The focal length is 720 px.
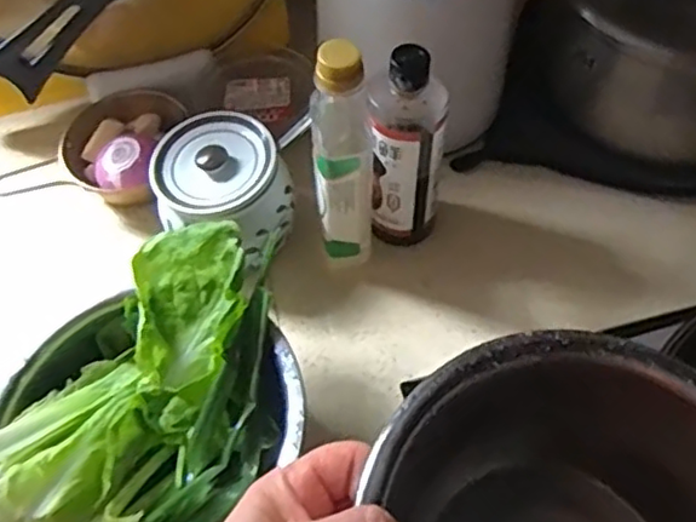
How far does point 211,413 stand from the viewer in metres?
0.514

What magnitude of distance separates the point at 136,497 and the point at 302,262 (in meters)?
0.245

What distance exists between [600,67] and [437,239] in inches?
8.77

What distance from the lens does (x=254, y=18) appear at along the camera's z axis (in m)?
0.721

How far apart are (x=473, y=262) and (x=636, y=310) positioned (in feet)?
0.461

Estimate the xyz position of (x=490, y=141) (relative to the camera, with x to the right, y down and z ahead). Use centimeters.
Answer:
(14.6, -12.5, 72.9)

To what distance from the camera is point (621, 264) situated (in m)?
0.642

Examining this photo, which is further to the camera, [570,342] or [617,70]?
[617,70]

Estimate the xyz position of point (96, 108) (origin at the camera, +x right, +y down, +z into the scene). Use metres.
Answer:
(-0.255, -0.157, 0.721)

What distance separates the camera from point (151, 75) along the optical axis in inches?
28.72

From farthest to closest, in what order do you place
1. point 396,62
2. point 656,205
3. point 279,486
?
point 656,205, point 396,62, point 279,486

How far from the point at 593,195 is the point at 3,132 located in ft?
2.045

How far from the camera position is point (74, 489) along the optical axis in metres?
0.456

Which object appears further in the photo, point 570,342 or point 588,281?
point 588,281

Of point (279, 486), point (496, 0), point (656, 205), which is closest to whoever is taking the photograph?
point (279, 486)

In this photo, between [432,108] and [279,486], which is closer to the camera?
[279,486]

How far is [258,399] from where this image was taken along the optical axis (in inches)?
20.58

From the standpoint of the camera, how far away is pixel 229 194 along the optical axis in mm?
612

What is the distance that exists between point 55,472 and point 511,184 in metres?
0.470

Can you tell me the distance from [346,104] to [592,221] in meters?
0.277

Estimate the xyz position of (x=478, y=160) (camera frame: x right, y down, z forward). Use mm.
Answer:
(134, -105, 731)

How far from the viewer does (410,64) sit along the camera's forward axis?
51.6 cm

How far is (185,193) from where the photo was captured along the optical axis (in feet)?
1.967
